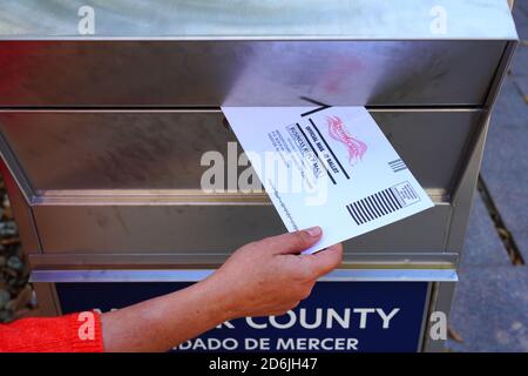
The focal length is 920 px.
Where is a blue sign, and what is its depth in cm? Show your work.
Location: (292, 328)
Endpoints: (63, 307), (422, 321)
Apparent span = sqrt((422 - 63)^2 + (321 - 307)^2) = 359 px
True span: about 39.9 cm
Depth = focal length * true span / apparent span = 920 * 39.9 / 359 = 102.3 cm
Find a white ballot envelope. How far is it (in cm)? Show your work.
Location: (327, 168)
Endpoints: (222, 109), (414, 213)
Apparent span = sqrt((414 - 222)^2 + (213 - 109)^2) = 218 px
True span: about 20.0 cm
Depth = focal length * true span / apparent span = 920 * 20.0 / 218 = 84.4 cm
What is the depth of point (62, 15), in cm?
80.6
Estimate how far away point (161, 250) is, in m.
0.976
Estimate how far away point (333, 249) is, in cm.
84.1
